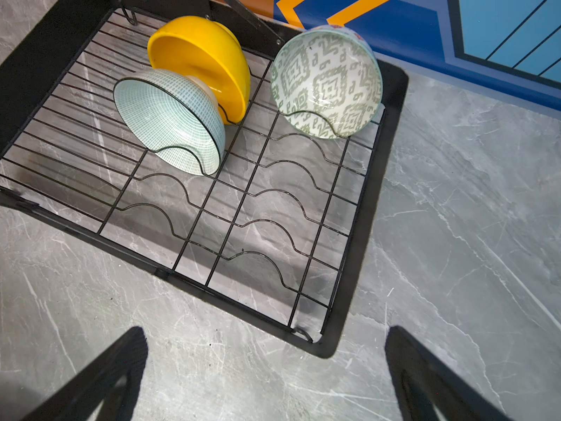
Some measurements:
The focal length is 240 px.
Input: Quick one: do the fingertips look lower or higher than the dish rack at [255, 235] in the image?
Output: Lower.
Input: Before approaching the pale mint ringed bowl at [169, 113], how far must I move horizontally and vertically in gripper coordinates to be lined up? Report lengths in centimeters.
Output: Left 11.1 centimeters, then up 5.2 centimeters.
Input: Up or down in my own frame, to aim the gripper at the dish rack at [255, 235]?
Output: Down.
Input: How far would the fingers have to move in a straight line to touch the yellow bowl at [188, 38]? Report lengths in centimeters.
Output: Around 22.6 centimeters.
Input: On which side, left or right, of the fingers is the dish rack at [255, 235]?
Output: Left.
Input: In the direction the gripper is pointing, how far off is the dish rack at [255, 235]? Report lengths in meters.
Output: Around 0.169 meters.
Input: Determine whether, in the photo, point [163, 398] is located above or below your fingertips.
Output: Below.
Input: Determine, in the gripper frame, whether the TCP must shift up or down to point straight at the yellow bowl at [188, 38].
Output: Up.
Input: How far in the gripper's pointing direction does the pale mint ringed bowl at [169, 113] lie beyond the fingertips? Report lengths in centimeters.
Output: Around 22.4 centimeters.
